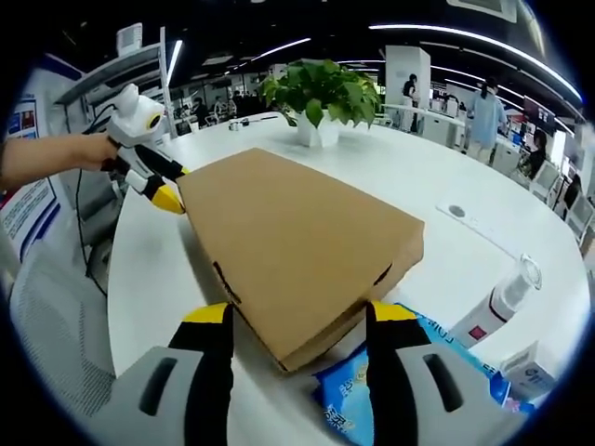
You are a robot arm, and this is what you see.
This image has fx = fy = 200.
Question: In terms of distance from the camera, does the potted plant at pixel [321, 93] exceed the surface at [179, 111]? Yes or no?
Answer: no

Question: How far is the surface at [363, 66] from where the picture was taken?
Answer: Its depth is about 443 cm.

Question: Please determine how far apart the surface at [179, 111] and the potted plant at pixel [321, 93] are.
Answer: I'd say 591 cm.

